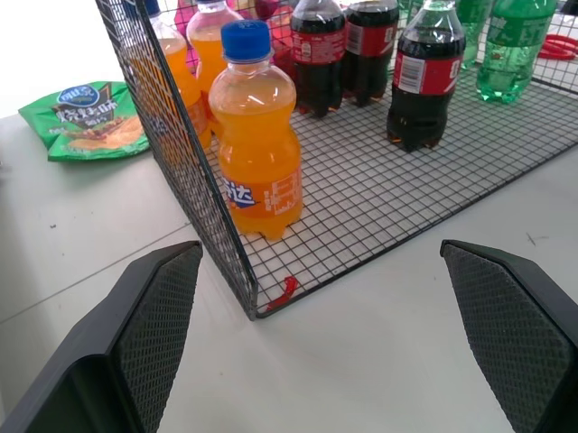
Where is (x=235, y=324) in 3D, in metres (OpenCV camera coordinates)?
(-0.036, 0.071, 0.241)

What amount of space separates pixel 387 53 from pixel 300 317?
323 mm

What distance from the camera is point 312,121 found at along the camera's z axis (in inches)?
17.14

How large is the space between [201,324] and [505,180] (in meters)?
0.298

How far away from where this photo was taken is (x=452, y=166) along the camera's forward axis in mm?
353

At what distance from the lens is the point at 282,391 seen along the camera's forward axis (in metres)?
0.206

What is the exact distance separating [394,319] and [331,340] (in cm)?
4.4

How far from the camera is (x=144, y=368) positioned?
0.221ft

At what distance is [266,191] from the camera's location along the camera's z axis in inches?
10.16

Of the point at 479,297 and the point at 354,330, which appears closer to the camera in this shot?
the point at 479,297

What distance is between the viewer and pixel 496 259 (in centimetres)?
8.3

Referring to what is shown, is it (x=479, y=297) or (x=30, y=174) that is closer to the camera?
(x=479, y=297)

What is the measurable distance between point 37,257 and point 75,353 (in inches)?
12.04

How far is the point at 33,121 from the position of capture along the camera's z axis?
0.433m

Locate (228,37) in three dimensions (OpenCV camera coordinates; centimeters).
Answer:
(-3.4, -10.5, 20.2)

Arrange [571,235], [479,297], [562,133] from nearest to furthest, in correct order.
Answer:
[479,297] → [571,235] → [562,133]

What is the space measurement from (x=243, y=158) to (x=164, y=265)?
171 millimetres

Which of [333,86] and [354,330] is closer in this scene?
[354,330]

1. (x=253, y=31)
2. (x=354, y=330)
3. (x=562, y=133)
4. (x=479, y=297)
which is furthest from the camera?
(x=562, y=133)

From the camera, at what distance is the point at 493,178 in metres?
0.334

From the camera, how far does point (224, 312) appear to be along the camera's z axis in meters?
0.248

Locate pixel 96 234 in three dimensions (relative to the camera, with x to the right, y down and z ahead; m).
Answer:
(-0.173, 0.014, 0.320)

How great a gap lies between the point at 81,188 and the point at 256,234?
207 mm
